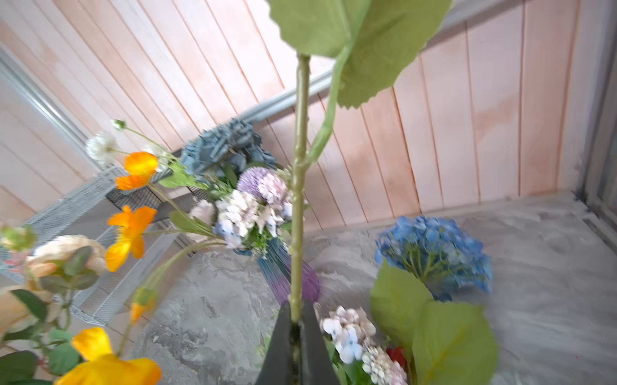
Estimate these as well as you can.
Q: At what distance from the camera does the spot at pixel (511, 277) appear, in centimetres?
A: Approx. 36.3 cm
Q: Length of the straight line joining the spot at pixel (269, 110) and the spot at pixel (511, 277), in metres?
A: Approx. 0.537 m
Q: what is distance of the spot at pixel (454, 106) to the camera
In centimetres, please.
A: Approx. 39.6 cm
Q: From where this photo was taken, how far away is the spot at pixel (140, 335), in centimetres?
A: Approx. 72.6 cm
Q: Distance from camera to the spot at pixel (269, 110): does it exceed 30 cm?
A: Yes
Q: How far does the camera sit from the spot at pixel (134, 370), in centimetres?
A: Approx. 16.4 cm
